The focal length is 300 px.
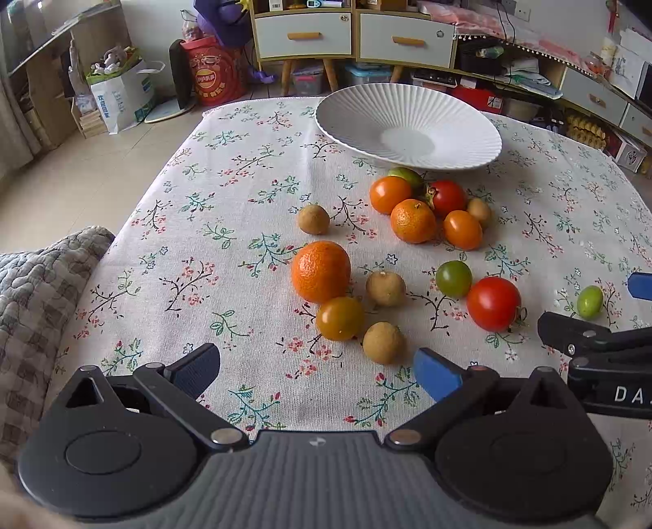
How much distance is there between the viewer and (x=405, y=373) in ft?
0.60

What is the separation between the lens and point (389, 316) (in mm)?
205

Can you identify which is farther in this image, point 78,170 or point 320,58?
point 78,170

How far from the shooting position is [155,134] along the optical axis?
1078 millimetres

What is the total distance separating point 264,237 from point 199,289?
6.9 cm

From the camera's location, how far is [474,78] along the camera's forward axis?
3.016 feet

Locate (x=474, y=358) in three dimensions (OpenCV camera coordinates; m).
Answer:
(0.108, 0.055, 0.183)

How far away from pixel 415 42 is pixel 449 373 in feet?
3.97

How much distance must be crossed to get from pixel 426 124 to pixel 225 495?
398 millimetres

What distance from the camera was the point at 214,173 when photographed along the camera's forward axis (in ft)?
1.02

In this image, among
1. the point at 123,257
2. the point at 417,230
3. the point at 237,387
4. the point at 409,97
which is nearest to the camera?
the point at 237,387

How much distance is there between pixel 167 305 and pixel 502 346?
0.832 feet

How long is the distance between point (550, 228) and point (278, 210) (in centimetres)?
28.1

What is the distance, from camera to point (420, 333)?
0.646 feet

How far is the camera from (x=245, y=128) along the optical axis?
365 mm

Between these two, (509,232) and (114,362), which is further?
(509,232)

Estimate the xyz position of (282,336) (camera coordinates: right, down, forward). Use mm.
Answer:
(-23, 39, 202)

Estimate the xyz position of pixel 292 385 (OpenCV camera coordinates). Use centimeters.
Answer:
(-1.5, 6.6, 18.1)

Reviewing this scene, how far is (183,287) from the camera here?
228 mm

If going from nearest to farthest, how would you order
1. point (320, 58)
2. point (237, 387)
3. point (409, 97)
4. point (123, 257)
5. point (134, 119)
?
1. point (237, 387)
2. point (123, 257)
3. point (409, 97)
4. point (320, 58)
5. point (134, 119)

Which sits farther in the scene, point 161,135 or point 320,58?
point 161,135

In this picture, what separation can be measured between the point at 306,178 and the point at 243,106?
0.746 ft

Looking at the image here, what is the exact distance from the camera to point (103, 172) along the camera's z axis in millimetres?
976
